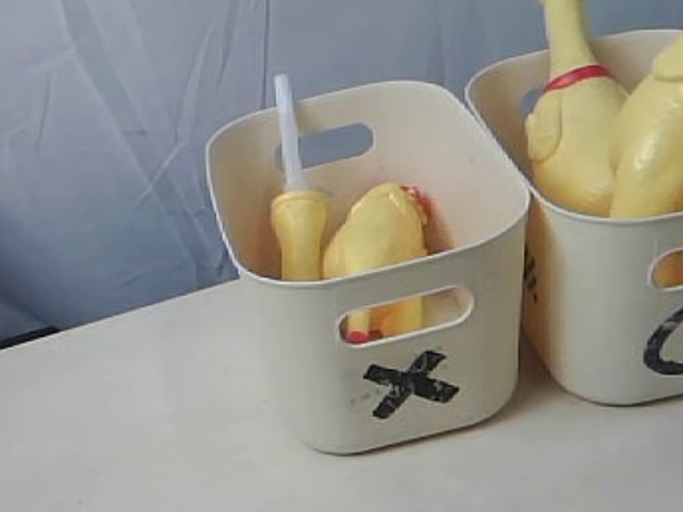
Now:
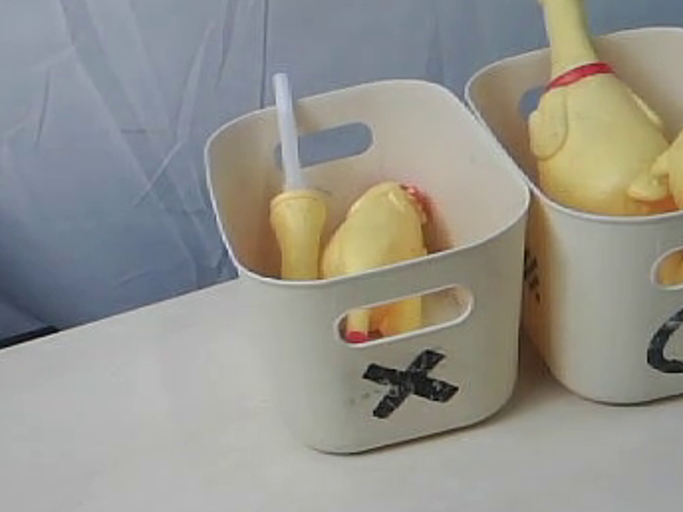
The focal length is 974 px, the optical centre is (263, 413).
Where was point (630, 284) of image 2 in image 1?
[629, 286]
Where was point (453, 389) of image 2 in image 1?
[454, 390]
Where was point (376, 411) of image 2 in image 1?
[376, 412]
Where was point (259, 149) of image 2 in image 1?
[260, 150]
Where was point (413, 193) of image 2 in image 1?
[414, 194]
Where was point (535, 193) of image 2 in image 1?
[534, 195]
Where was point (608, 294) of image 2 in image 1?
[607, 295]
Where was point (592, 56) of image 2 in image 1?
[589, 58]
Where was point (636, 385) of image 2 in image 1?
[633, 387]
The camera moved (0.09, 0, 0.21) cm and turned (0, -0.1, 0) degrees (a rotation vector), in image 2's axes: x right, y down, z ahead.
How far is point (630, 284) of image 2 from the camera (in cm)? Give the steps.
In image 1: (629, 286)
Lens distortion: small
Without the rotation = (629, 286) rotated by (0, 0.1, 0) degrees = (631, 286)
Disparity in y = 286 - 284 = 2 px, too small to triangulate
Depth by eye: about 56.9 cm
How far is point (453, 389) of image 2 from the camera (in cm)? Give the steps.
In image 1: (454, 390)
Lens distortion: small
Without the rotation = (454, 390) rotated by (0, 0.1, 0) degrees = (456, 390)
Disparity in x = 456 - 453 = 3 px, too small to triangulate
Depth by eye: about 60.5 cm
